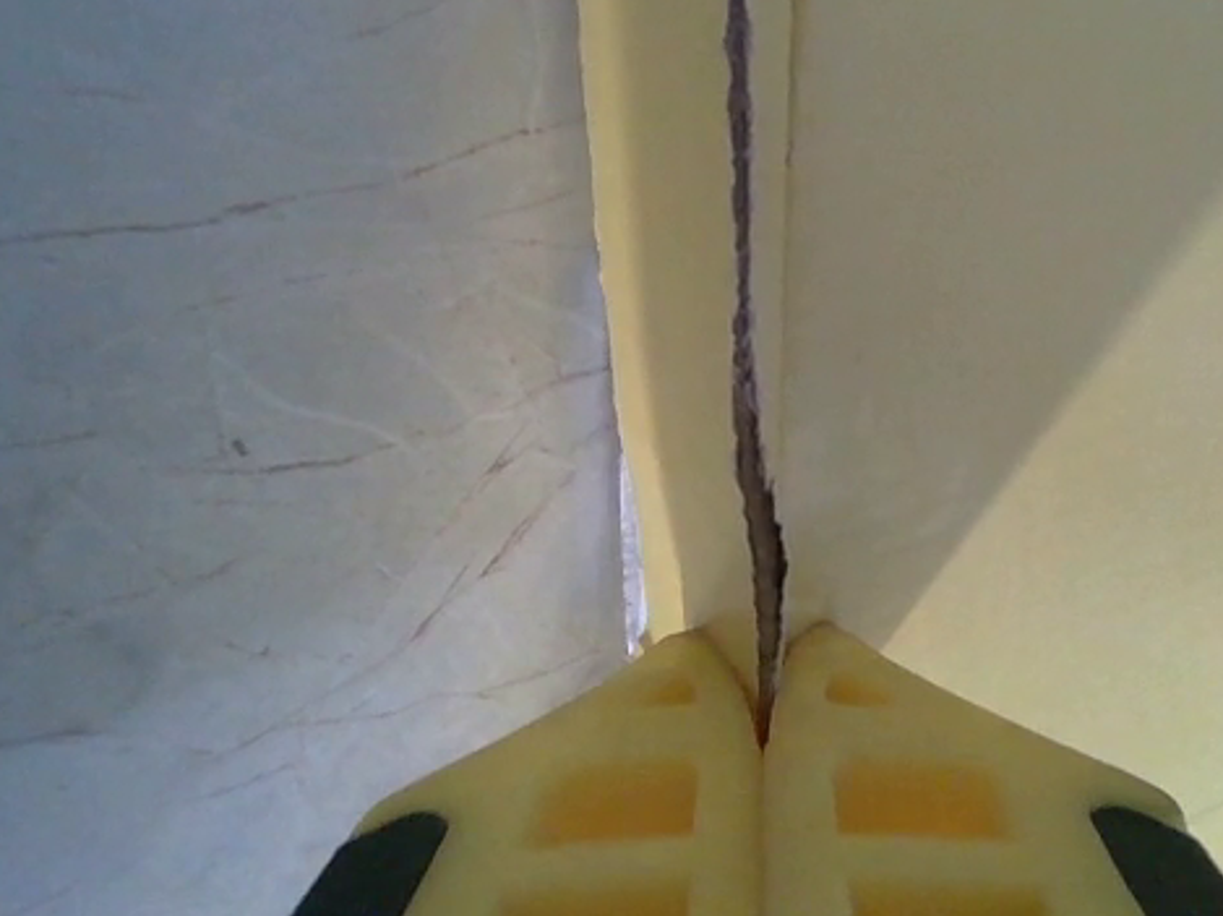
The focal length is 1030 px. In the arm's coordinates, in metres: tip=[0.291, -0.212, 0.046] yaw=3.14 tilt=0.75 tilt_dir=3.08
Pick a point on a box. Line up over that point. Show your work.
Box: pixel (1135, 210)
Spot straight below the gripper: (655, 610)
Offset right in the image: about 0.060 m
Offset up in the image: about 0.030 m
Image right, in the arm's axes = (cos(yaw), sin(yaw)) = (cos(3.14), sin(3.14)) = (-1.000, 0.002)
Image up, in the arm's axes = (-sin(yaw), cos(yaw)) = (-0.002, -1.000)
Move = offset right * image right + offset up * image up = 0.060 * (-1.000, 0.002) + 0.030 * (-0.002, -1.000) = (-0.060, -0.030) m
Target = tip + move = (0.291, -0.212) + (-0.060, -0.030) = (0.231, -0.242) m
Length of the move = sqrt((-0.060)^2 + (-0.030)^2) = 0.067 m
Lined up to begin with (within 0.02 m)? 0.067 >= 0.02, so no
